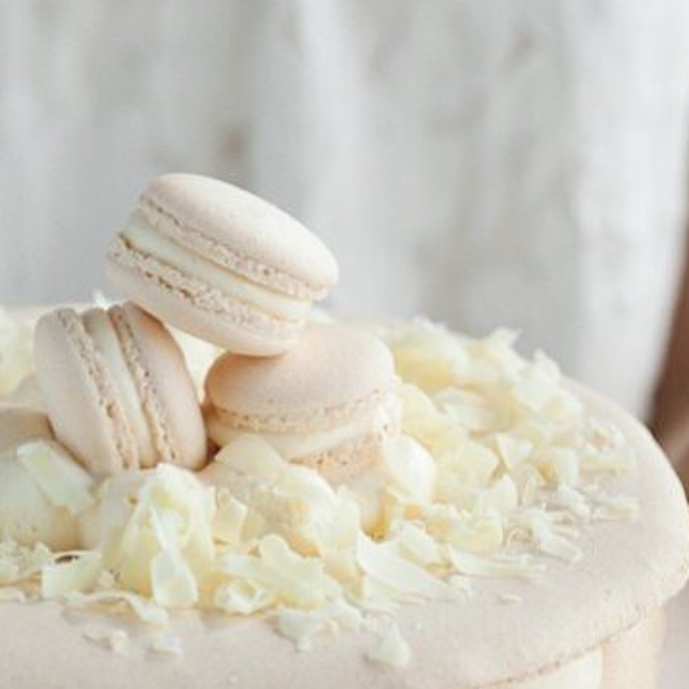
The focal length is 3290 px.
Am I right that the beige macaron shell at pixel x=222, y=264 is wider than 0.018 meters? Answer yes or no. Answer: yes
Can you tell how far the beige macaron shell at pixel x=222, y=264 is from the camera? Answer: 0.674 meters
